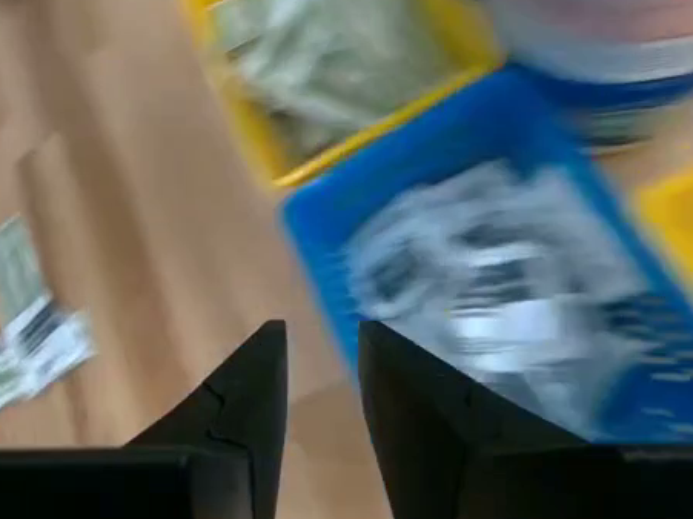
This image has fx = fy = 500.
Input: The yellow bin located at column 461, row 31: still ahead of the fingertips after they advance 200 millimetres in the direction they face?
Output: no
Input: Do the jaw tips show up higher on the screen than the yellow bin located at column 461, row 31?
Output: No.
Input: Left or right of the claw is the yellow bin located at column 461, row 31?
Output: For the yellow bin located at column 461, row 31, it's right.
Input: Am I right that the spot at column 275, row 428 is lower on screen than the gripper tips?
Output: Yes.
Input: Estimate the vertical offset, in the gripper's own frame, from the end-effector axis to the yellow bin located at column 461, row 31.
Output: Target offset 71 millimetres up.
